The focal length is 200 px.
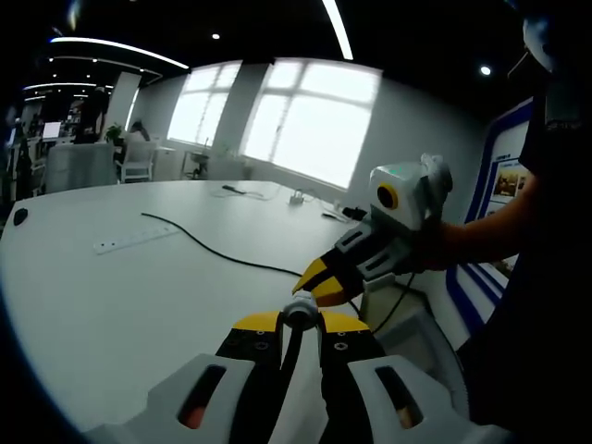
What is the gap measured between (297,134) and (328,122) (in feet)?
1.575

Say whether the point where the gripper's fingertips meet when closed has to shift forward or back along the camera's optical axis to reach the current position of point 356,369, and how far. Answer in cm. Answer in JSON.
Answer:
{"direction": "back", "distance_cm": 6.3}

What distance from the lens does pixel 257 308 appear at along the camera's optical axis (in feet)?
1.232

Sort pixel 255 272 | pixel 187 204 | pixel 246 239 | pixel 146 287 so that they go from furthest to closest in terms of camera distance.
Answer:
pixel 187 204 → pixel 246 239 → pixel 255 272 → pixel 146 287

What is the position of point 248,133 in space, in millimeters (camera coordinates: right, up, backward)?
(-839, 1472, -2895)

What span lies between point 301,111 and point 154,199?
7.930ft

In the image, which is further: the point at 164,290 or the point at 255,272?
the point at 255,272

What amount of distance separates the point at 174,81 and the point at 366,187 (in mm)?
5657

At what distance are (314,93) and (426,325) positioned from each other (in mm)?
2929

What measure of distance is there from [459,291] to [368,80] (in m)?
2.742

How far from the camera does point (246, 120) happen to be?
2812mm

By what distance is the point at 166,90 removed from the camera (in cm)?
360.5

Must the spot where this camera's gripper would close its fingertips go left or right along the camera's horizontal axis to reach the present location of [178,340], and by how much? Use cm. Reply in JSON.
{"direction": "left", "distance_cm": 19.9}

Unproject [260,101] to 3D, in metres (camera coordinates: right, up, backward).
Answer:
(-0.646, 2.015, -2.732)

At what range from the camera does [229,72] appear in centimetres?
288.1

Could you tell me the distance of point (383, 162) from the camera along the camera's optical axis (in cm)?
209.1

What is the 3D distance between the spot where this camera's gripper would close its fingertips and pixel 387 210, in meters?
0.133

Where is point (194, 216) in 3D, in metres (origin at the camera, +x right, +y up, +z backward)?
(-0.409, 0.026, -0.686)

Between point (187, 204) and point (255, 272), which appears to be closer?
point (255, 272)

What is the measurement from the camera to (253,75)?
2.654 meters

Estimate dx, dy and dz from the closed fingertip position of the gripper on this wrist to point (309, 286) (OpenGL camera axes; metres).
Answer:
(0.007, -0.007, -0.082)

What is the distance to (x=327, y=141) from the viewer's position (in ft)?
7.846

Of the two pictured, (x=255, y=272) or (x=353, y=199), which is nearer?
(x=255, y=272)

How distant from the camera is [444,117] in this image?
164.3 cm

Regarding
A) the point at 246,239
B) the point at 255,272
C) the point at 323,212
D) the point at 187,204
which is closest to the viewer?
the point at 255,272

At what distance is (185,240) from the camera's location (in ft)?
1.684

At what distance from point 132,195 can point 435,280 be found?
2.871 metres
